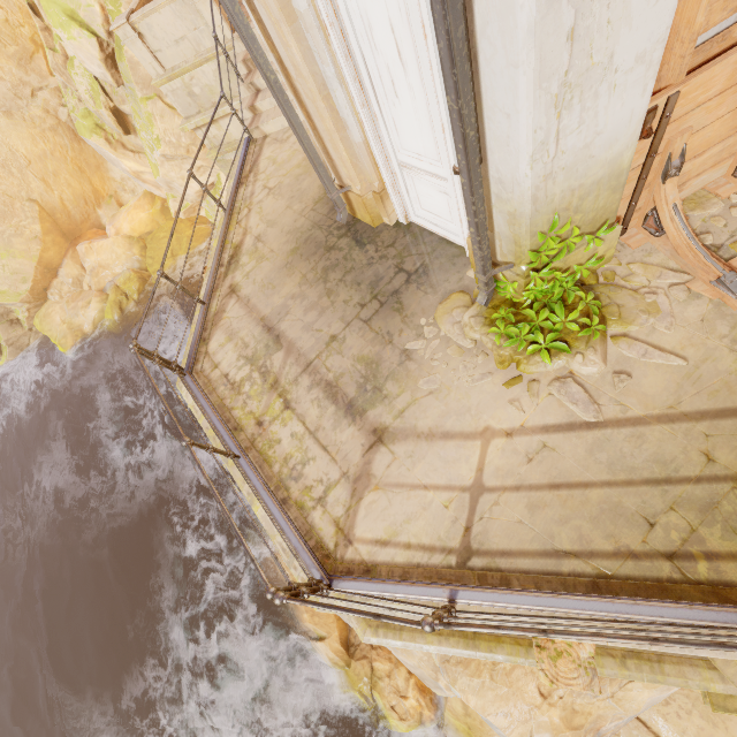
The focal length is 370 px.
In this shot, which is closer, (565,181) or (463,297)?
(565,181)

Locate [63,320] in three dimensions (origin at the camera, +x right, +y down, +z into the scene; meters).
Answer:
(-18.25, -2.86, 22.08)

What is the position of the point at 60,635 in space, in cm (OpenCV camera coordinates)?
(-1294, 1120, 1548)

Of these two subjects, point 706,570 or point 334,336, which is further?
point 334,336

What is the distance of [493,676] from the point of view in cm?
771

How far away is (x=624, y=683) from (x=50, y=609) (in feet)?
70.5

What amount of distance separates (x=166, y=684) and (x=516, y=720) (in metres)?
12.3

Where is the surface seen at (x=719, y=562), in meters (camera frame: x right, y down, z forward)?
(2.79, 1.54, 2.93)

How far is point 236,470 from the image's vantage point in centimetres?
486

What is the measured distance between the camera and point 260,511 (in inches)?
177

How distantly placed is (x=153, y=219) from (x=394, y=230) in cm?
2224

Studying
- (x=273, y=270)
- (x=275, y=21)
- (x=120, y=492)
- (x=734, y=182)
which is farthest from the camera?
(x=120, y=492)

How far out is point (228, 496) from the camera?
15.2 metres

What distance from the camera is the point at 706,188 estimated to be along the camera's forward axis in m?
4.16

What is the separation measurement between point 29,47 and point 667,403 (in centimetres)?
2612

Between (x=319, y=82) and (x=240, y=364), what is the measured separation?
3.77m

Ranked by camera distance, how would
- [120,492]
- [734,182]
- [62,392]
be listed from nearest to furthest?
[734,182] → [120,492] → [62,392]

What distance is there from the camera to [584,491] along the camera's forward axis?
3439 mm

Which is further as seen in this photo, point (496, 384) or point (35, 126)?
point (35, 126)

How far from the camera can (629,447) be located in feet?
11.3

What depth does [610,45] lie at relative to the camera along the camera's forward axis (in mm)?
2254

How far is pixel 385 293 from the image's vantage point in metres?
5.21

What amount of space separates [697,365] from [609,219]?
1.64 m
